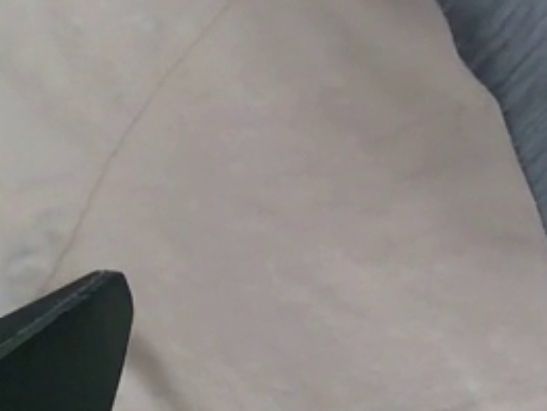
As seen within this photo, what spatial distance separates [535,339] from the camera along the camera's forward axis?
10.24 inches

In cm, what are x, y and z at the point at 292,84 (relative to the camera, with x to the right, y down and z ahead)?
(0.6, -3.8, 25.5)

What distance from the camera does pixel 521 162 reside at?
0.243 meters

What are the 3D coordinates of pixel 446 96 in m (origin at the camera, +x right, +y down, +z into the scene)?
(0.052, -0.033, 0.242)

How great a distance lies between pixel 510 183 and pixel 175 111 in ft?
0.361

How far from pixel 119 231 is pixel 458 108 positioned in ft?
0.414

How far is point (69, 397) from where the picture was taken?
5.02 inches

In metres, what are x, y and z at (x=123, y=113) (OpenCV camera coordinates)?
(-0.049, -0.031, 0.277)

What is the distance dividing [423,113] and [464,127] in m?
0.013

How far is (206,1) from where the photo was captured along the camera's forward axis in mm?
255

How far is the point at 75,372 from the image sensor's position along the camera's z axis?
130 mm

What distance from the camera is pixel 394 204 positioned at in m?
0.259

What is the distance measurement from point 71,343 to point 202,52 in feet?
0.493

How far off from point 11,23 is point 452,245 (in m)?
0.162

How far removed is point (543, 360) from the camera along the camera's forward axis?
26.2 cm

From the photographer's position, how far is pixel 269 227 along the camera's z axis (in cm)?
27.5

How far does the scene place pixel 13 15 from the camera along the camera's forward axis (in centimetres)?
27.8
